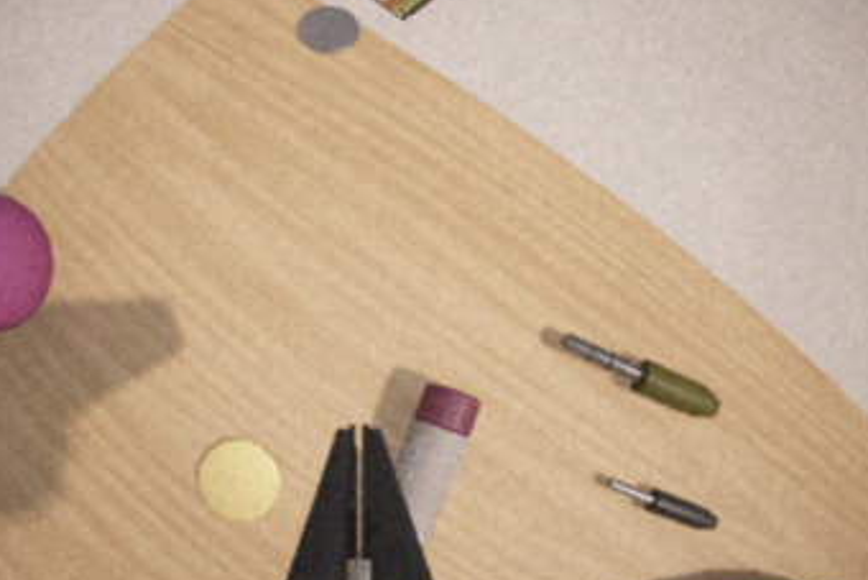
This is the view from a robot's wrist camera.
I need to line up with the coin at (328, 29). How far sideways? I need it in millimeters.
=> 11 millimeters left.
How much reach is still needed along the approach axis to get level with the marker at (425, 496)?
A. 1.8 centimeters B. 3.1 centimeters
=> B. 3.1 centimeters
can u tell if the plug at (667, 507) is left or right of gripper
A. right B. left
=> A. right
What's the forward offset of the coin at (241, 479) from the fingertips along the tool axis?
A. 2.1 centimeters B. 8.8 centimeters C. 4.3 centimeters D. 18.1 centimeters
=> C. 4.3 centimeters
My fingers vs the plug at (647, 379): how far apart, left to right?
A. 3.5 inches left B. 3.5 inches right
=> B. 3.5 inches right
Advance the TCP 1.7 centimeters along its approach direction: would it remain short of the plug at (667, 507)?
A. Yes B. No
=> A. Yes
